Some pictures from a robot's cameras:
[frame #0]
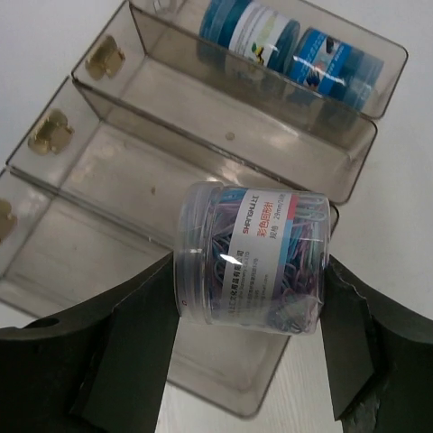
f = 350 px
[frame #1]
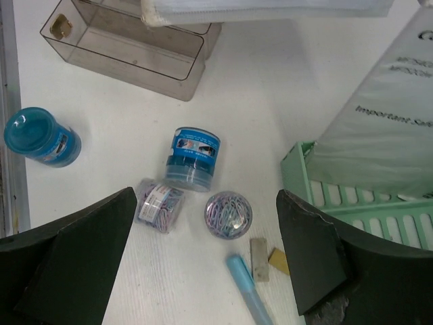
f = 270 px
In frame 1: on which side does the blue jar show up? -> Left.
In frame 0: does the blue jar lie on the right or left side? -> Right.
